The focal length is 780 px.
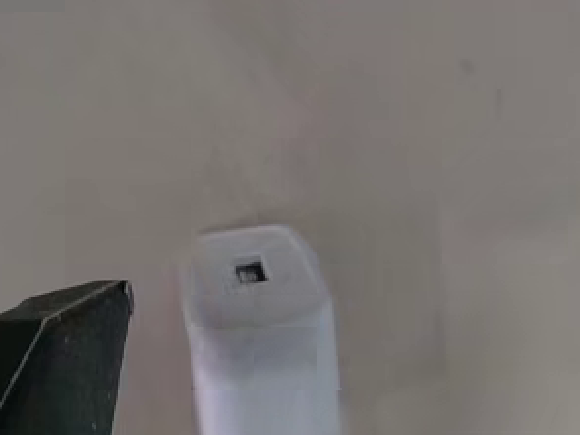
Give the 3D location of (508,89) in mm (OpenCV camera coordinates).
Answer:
(35, -20, 123)

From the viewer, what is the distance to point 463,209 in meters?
0.127

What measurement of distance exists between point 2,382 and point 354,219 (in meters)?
0.068

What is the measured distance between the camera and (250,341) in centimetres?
10.4

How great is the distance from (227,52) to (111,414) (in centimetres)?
5.3

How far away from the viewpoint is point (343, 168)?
122 millimetres

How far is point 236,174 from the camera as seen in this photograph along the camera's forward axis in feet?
0.391

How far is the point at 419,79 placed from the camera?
120 mm

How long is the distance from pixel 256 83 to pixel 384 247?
3.4cm

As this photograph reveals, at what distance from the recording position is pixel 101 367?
9.4 centimetres

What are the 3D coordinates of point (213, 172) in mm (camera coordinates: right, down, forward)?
(-12, -7, 118)

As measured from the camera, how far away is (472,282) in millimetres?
130

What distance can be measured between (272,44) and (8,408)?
66 millimetres

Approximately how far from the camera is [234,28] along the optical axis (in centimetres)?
11.1

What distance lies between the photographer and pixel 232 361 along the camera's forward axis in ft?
0.344

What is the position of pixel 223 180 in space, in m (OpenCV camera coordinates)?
(-0.010, -0.006, 0.119)

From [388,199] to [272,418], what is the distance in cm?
4.0
